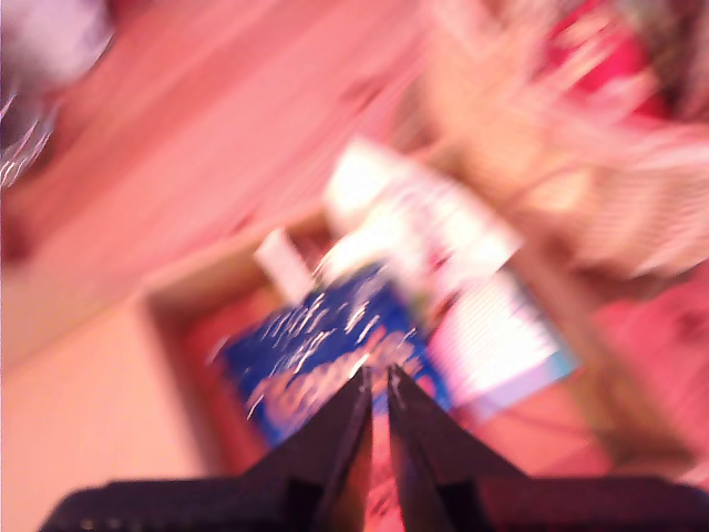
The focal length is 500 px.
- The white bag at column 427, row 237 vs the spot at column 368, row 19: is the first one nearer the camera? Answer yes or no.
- yes
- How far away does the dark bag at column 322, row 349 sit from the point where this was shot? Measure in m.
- 0.272 meters
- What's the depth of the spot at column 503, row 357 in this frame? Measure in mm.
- 291 millimeters
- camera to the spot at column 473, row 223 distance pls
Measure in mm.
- 286 millimeters
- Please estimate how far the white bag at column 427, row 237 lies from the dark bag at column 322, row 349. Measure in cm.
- 8.2 centimeters
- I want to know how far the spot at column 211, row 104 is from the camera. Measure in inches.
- 15.2 inches
